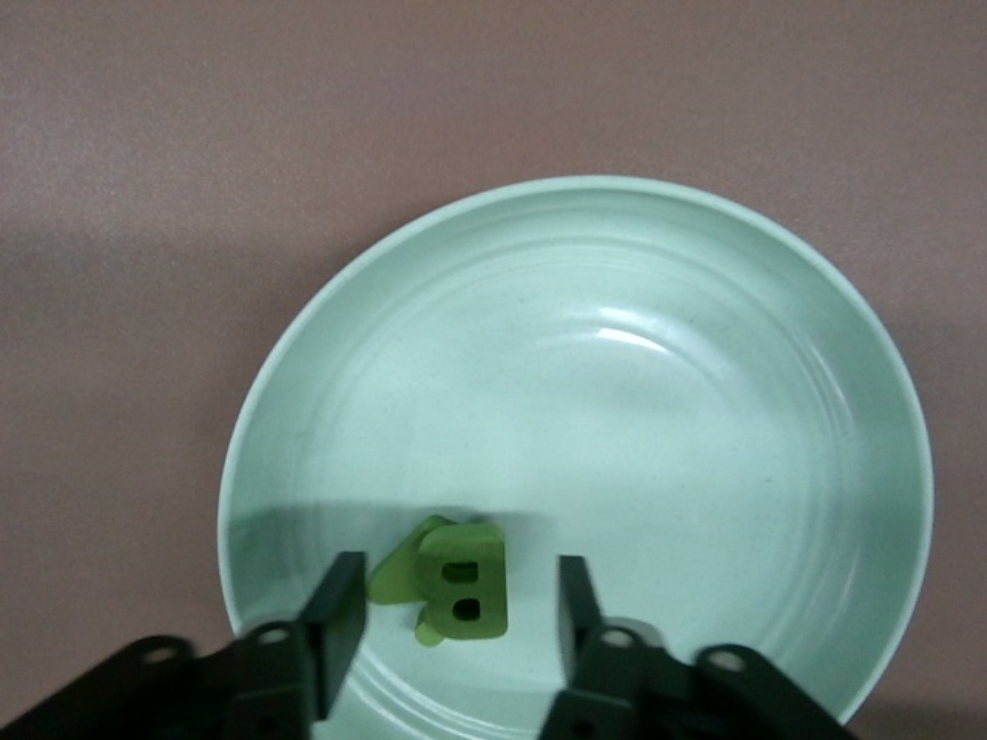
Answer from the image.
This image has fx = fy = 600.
[request] From what the wrist cam shows, up or down to be dead-on the pale green plate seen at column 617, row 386?
[reply] up
[request] In which direction and by how much should the end effector translate sideways to align with the pale green plate in millimeters?
[reply] 46 right
[request] Looking down the gripper's axis, how far ahead of the tips is the pale green plate in millimeters?
[reply] 21
